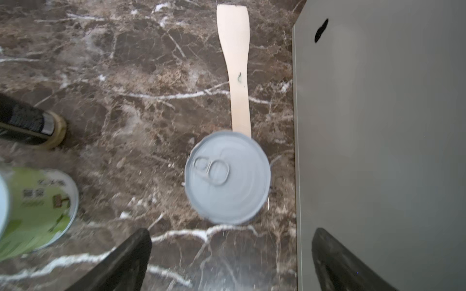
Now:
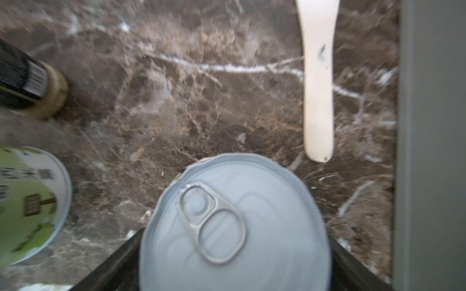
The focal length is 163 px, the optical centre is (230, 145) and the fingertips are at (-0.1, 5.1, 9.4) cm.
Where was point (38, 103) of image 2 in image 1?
[49, 139]
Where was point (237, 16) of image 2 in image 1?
[181, 59]
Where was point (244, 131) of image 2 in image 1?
[193, 136]
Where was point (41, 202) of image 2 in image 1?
[61, 200]
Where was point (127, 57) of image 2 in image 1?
[106, 98]
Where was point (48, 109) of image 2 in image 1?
[55, 142]
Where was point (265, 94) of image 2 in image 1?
[205, 110]
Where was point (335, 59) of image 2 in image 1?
[249, 80]
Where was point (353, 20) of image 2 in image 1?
[260, 52]
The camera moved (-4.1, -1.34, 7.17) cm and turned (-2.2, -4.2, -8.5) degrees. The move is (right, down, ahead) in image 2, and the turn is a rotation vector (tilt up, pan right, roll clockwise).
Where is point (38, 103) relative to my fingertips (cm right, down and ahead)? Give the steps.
Match in image 1: (49, 139)
Lens distortion: small
Corrected for the turn = (49, 139) rotated by (2.2, 4.2, 8.5) degrees = (76, 109)
Shift in x = 76 - 38 = 38 px
Pixels from centre = 76 - 230 = -154 px
Depth = (focal length · move right - pixels from centre · move ahead) / shift = (163 · (-4.1) - (-154) · 7.17) / 38 = (-668.3 - (-1104.18)) / 38 = 435.88 / 38 = 11.5 cm
Right of the camera = (x - centre x) · depth / focal length = (38 - 230) · 11.5 / 163 = -13.5 cm
Down from the camera = (y - centre y) · depth / focal length = (103 - 145) · 11.5 / 163 = -3.0 cm
From the fingertips = (right, down, depth) - fingertips = (-13.5, -3.0, 11.5) - (-0.1, 5.1, 9.4) = (-13.4, -8.1, 2.1) cm
If I closed now, would that point be between the fingertips? no
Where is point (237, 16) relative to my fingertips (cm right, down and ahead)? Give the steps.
Match in image 1: (181, 59)
Lens distortion: small
Corrected for the turn = (181, 59) rotated by (2.2, 4.2, 8.5) degrees = (206, 47)
Shift in x = 206 - 237 = -31 px
Pixels from centre = 206 - 230 = -24 px
Depth = (focal length · move right - pixels from centre · move ahead) / shift = (163 · (-4.1) - (-24) · 7.17) / (-31) = (-668.3 - (-172.08)) / (-31) = -496.22 / (-31) = 16.0 cm
Right of the camera ≈ 0.7 cm
Down from the camera ≈ -11.9 cm
From the fingertips = (right, down, depth) - fingertips = (0.7, -11.9, 16.0) - (-0.1, 5.1, 9.4) = (0.8, -17.0, 6.6) cm
If I closed now, would that point be between the fingertips? no
